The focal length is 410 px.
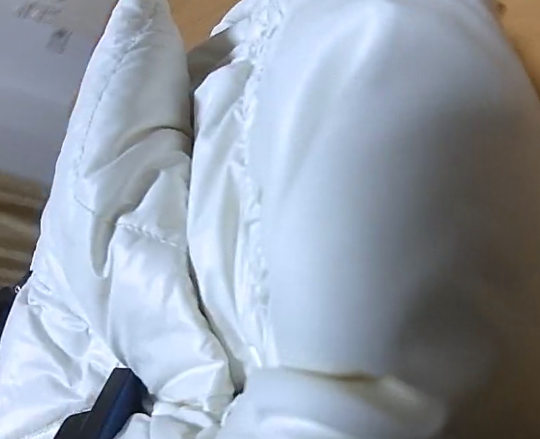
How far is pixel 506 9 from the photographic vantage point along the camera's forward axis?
162mm

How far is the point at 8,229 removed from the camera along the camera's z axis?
1.845 meters

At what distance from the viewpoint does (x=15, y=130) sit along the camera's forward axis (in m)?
1.846

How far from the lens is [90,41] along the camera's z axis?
5.583 feet

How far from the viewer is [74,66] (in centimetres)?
177.7

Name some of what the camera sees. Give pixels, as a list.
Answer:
- ruffled zipper placket (254, 153)
